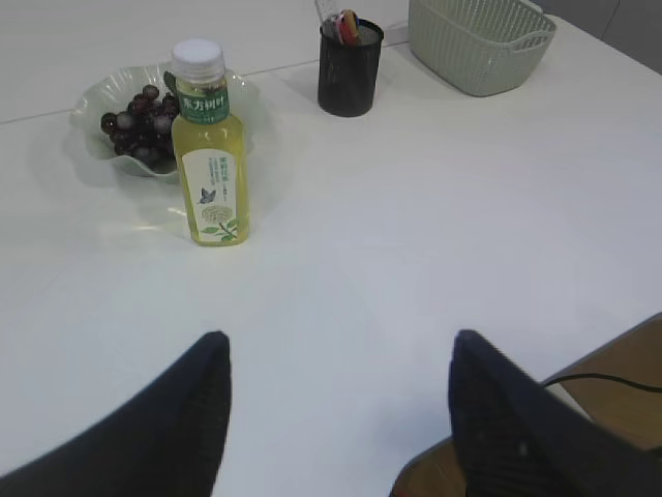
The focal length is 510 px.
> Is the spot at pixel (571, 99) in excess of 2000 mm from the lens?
Nope.
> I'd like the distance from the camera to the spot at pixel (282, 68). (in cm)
Approximately 77.8 cm.
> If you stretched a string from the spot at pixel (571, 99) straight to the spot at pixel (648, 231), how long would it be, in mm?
Estimated: 272 mm.
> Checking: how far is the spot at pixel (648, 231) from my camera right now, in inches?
About 23.4 in from the camera.
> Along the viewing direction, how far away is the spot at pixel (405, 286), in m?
Somewhere near 0.513 m.
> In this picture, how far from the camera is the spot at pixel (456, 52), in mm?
Somewhere near 740 mm.
